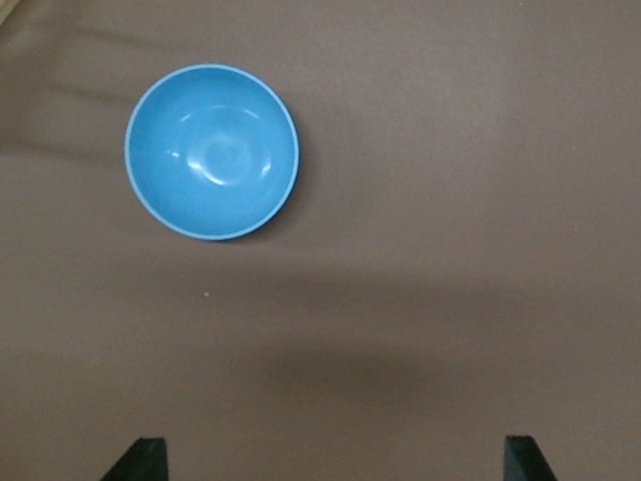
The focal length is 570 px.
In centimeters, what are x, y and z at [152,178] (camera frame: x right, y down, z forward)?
(-13.5, -5.0, 47.3)

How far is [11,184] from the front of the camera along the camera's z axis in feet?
1.706

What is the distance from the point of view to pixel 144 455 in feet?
0.466

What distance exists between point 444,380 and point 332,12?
1.096 ft

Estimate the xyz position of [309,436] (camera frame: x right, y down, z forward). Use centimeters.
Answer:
(-0.9, 17.8, 52.2)

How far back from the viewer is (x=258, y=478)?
0.531m

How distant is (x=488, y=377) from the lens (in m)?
0.501

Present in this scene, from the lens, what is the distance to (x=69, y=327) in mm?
531

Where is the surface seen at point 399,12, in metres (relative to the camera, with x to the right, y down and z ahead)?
(0.066, -0.192, 0.472)

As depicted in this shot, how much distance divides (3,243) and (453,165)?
401 mm

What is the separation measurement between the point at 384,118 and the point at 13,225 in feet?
1.109

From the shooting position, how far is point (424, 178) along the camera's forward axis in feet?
1.595

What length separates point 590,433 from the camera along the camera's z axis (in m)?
0.498

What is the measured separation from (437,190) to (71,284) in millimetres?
334

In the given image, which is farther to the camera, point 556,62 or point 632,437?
point 632,437

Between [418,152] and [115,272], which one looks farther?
[115,272]

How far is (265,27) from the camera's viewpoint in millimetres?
484

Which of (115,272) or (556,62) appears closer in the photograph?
(556,62)

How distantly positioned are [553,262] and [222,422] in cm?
33.0

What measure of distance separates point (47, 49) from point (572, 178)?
463mm

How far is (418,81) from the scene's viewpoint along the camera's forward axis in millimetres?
477
